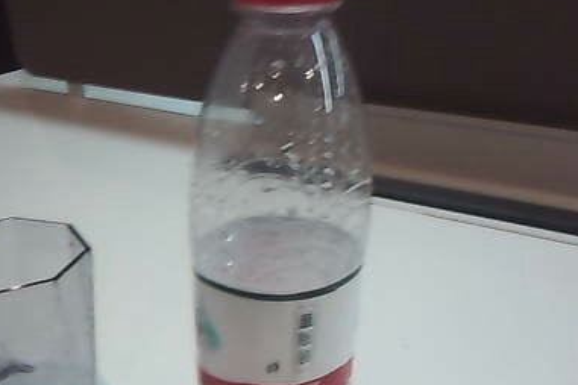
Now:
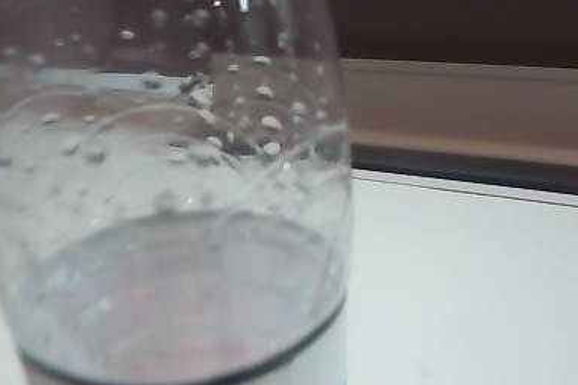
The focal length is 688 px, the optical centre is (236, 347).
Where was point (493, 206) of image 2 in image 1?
[471, 231]
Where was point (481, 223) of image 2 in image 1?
[460, 243]
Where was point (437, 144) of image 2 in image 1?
[433, 178]
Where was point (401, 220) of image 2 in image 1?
[399, 236]
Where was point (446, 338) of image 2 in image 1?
[424, 323]
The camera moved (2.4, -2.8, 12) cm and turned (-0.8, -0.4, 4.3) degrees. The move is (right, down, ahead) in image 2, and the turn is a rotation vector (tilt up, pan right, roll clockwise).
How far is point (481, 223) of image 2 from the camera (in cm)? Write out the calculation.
In image 1: (460, 243)
Lens distortion: small
Without the rotation = (460, 243) rotated by (0.8, 0.4, -4.3) degrees = (457, 216)
Shift in x = 457 - 481 = -24 px
Pixels from centre = 457 - 236 = 221 px
Depth = (focal length * move right - pixels from centre * move ahead) / shift = (688 * 2.4 - 221 * 12) / (-24) = (1651.2 - 2652) / (-24) = -1000.8 / (-24) = 41.7 cm
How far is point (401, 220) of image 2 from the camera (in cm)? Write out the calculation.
In image 1: (399, 236)
Lens distortion: small
Without the rotation = (399, 236) rotated by (0.8, 0.4, -4.3) degrees = (395, 214)
Shift in x = 395 - 401 = -6 px, too small to triangulate
Estimated depth ≈ 43.9 cm
